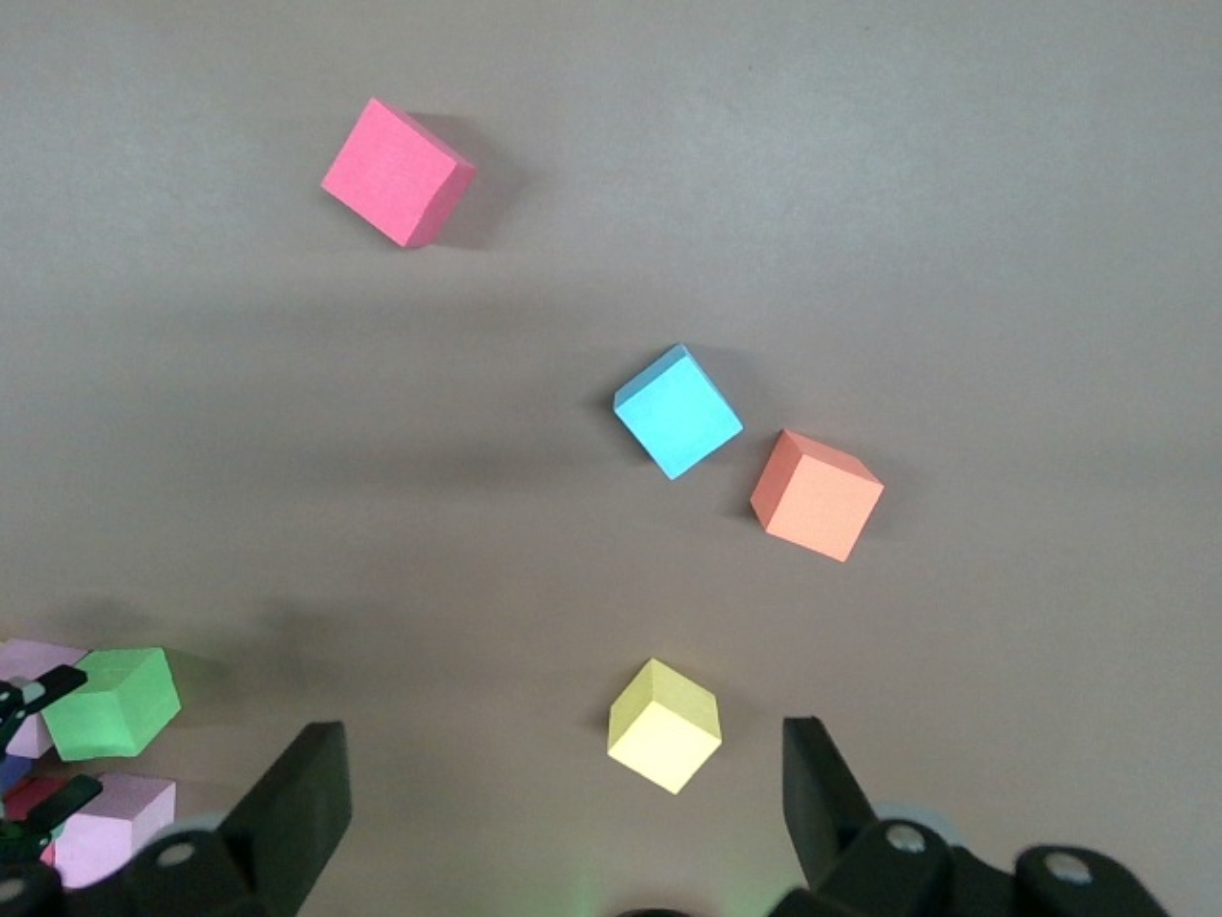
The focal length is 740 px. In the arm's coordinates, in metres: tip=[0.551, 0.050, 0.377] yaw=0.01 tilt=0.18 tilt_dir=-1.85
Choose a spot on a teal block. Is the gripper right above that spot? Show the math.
Teal block: at (673, 405)
Spot straight below the gripper: (619, 409)
Error right in the picture ≈ 0.034 m
Error up in the picture ≈ 0.003 m
Picture right, in the arm's axes = (cos(yaw), sin(yaw)) = (cos(0.01), sin(0.01)) = (1.000, 0.010)
Picture up, in the arm's axes = (-sin(yaw), cos(yaw)) = (-0.010, 1.000)
Move = error right × picture right + error up × picture up = 0.034 × (1.000, 0.010) + 0.003 × (-0.010, 1.000) = (0.034, 0.003) m
New position = tip + move = (0.551, 0.050) + (0.034, 0.003) = (0.585, 0.053) m
Length of the move = √(0.034² + 0.003²) = 0.034 m
Lined up (within 0.02 m)? 0.034 ≥ 0.02, so no
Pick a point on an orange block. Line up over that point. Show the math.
Orange block: at (816, 495)
Spot straight below the gripper: (619, 409)
Error right in the picture ≈ 0.127 m
Error up in the picture ≈ -0.056 m
Picture right, in the arm's axes = (cos(yaw), sin(yaw)) = (cos(0.01), sin(0.01)) = (1.000, 0.010)
Picture up, in the arm's axes = (-sin(yaw), cos(yaw)) = (-0.010, 1.000)
Move = error right × picture right + error up × picture up = 0.127 × (1.000, 0.010) + (-0.056) × (-0.010, 1.000) = (0.128, -0.055) m
New position = tip + move = (0.551, 0.050) + (0.128, -0.055) = (0.679, -0.005) m
Length of the move = √(0.128² + (-0.055)²) = 0.139 m
Lined up to begin with (within 0.02 m)? 0.139 ≥ 0.02, so no
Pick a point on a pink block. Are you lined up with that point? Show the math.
Pink block: at (392, 172)
Spot straight below the gripper: (619, 409)
Error right in the picture ≈ -0.132 m
Error up in the picture ≈ 0.143 m
Picture right, in the arm's axes = (cos(yaw), sin(yaw)) = (cos(0.01), sin(0.01)) = (1.000, 0.010)
Picture up, in the arm's axes = (-sin(yaw), cos(yaw)) = (-0.010, 1.000)
Move = error right × picture right + error up × picture up = -0.132 × (1.000, 0.010) + 0.143 × (-0.010, 1.000) = (-0.133, 0.142) m
New position = tip + move = (0.551, 0.050) + (-0.133, 0.142) = (0.418, 0.192) m
Length of the move = √((-0.133)² + 0.142²) = 0.195 m
Lined up (within 0.02 m)? 0.195 ≥ 0.02, so no
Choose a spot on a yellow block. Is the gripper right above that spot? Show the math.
Yellow block: at (663, 734)
Spot straight below the gripper: (619, 409)
Error right in the picture ≈ 0.031 m
Error up in the picture ≈ -0.245 m
Picture right, in the arm's axes = (cos(yaw), sin(yaw)) = (cos(0.01), sin(0.01)) = (1.000, 0.010)
Picture up, in the arm's axes = (-sin(yaw), cos(yaw)) = (-0.010, 1.000)
Move = error right × picture right + error up × picture up = 0.031 × (1.000, 0.010) + (-0.245) × (-0.010, 1.000) = (0.033, -0.245) m
New position = tip + move = (0.551, 0.050) + (0.033, -0.245) = (0.584, -0.195) m
Length of the move = √(0.033² + (-0.245)²) = 0.247 m
Lined up (within 0.02 m)? 0.247 ≥ 0.02, so no
